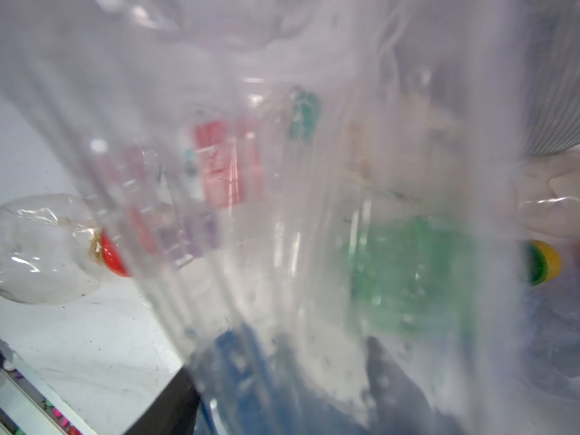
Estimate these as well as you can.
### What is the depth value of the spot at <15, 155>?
around 0.244 m

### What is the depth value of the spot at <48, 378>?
around 0.216 m

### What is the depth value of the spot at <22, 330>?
around 0.222 m

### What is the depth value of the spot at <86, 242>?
around 0.198 m

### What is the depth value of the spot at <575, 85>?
around 0.116 m

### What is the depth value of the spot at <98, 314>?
around 0.219 m

